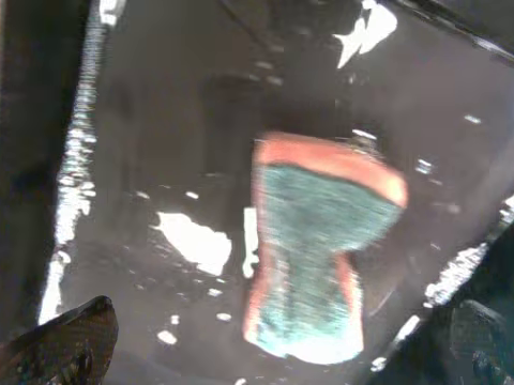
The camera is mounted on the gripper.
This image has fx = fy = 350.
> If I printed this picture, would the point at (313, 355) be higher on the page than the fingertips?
No.
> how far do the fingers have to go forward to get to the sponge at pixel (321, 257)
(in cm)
I'd say 3.4 centimetres.
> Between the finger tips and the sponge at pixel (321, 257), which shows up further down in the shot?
In the shot, the finger tips appear further down.
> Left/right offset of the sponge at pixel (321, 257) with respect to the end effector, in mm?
Close to 14 millimetres to the right.
